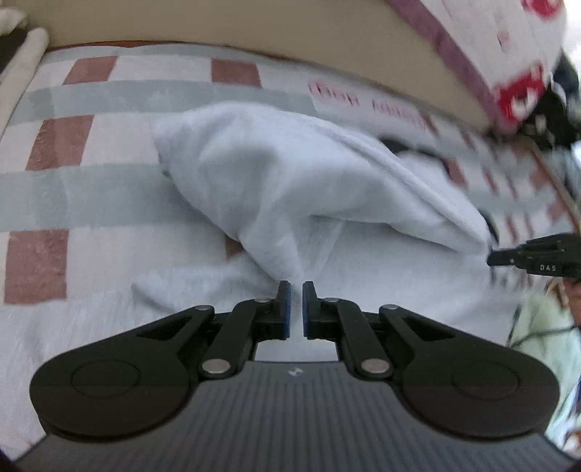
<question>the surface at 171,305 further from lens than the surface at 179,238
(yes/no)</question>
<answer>No.</answer>
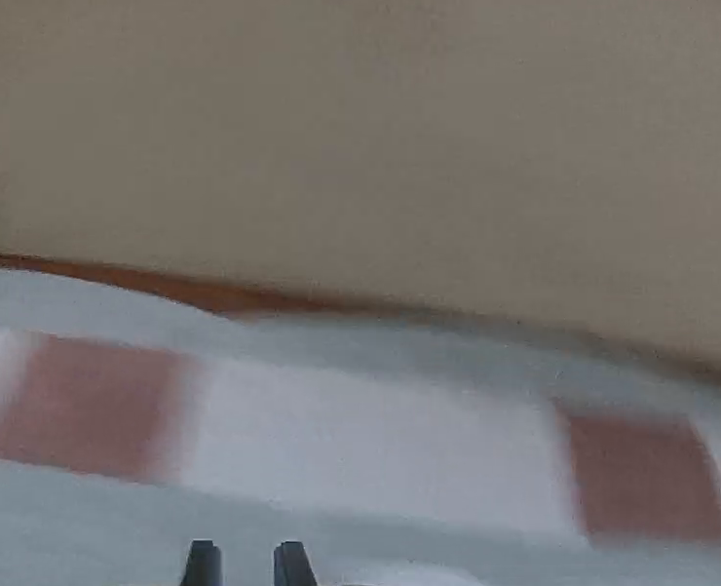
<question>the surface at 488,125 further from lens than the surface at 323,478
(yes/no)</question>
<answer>Yes.</answer>
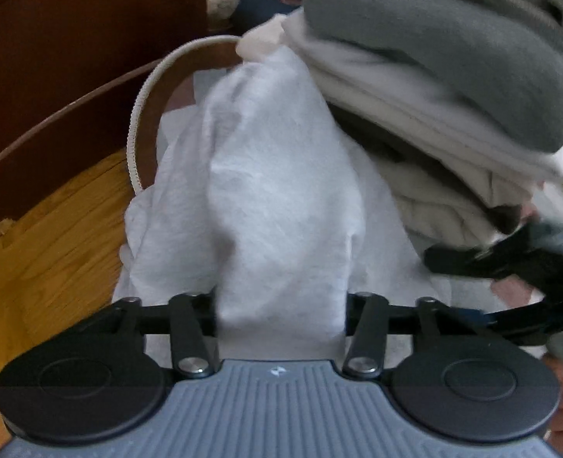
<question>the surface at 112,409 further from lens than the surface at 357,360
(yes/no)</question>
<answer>No.</answer>
